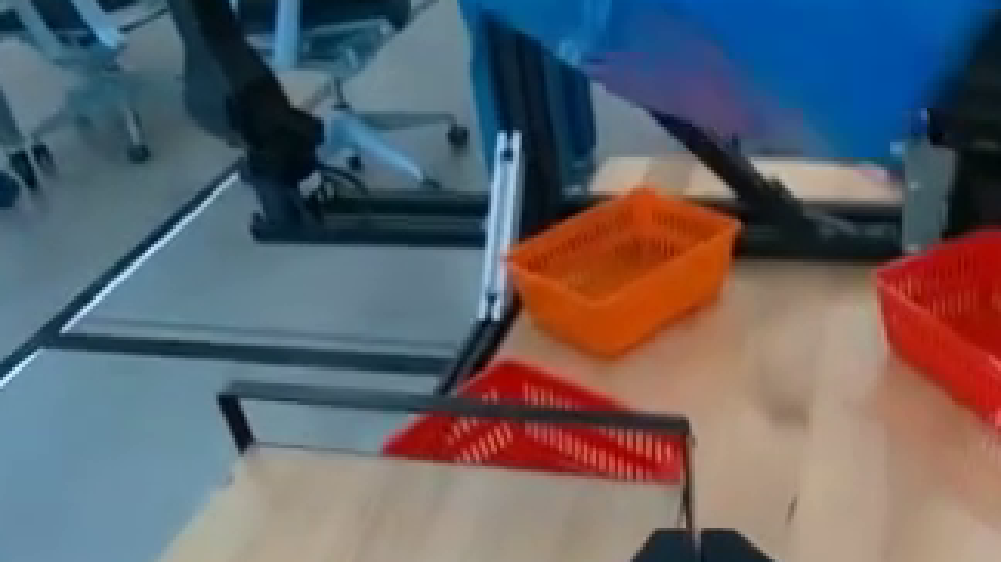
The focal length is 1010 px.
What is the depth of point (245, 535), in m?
0.40
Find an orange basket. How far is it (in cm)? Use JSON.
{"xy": [650, 236], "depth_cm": 80.4}
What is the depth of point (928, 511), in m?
0.58
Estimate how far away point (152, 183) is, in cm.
307.9
